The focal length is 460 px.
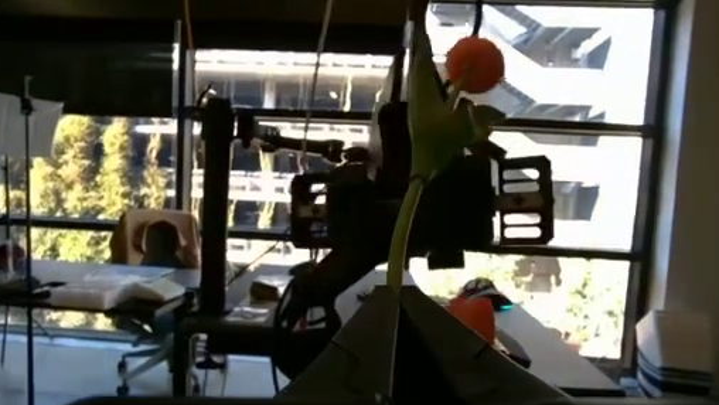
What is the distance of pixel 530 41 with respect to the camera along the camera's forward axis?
3018 mm

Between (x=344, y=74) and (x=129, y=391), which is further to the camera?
(x=344, y=74)

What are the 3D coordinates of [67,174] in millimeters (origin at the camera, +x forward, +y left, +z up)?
(3153, 2030, 189)

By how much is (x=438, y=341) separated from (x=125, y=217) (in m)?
3.065

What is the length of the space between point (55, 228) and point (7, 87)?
999 millimetres

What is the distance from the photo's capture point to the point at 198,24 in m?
3.023

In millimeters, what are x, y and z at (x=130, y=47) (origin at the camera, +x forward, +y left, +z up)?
(3027, 1501, 1013)

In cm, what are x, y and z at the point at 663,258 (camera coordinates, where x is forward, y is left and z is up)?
(272.7, -182.2, -33.8)

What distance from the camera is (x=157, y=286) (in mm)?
1780

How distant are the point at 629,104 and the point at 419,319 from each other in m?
3.401

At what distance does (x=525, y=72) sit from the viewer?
3.038 metres

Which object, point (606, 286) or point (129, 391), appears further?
point (606, 286)

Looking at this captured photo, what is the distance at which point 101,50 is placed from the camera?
9.991ft

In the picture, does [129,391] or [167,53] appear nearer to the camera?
[129,391]

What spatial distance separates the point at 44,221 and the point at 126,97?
3.566ft

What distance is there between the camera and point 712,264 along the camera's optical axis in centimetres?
260.8

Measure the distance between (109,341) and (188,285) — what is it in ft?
5.842

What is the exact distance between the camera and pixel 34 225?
3208 mm

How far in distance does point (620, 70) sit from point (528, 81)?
56.3cm

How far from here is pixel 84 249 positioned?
10.434ft

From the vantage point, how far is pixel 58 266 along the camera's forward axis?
203.2 cm
